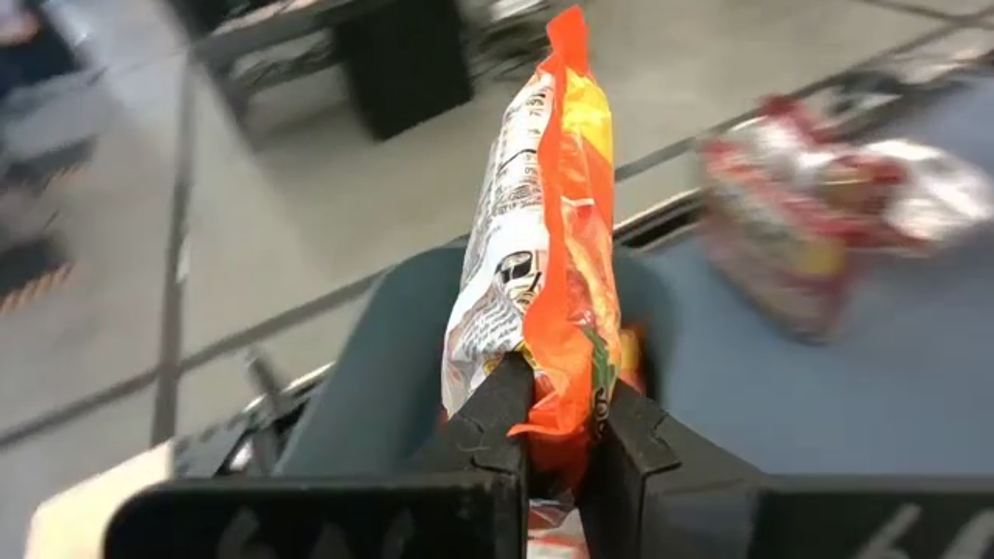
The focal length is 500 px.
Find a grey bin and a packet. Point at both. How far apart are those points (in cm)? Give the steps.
Grey bin: at (370, 418), depth ~ 30.6 cm
Packet: at (536, 302), depth ~ 9.5 cm
Difference across the image ~ 11.7 cm
Depth difference = 30.6 - 9.5 = 21.1 cm
Distance = sqrt(difference across the image**2 + depth difference**2) = sqrt(11.7**2 + 21.1**2) = 24.1 cm
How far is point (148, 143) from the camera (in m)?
2.851
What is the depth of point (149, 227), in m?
2.226
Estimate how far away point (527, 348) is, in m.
0.090
